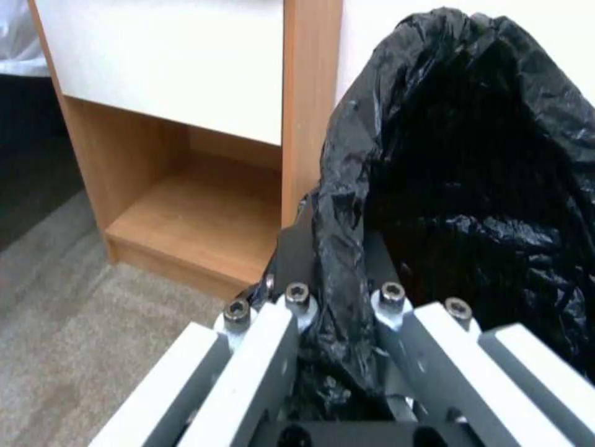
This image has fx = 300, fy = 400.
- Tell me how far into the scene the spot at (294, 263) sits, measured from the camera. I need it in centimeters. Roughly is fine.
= 11
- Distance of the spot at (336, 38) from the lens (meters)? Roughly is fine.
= 0.57
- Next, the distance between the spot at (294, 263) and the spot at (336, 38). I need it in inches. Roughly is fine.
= 21
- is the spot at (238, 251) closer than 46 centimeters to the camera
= Nope
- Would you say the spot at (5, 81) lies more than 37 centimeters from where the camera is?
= Yep
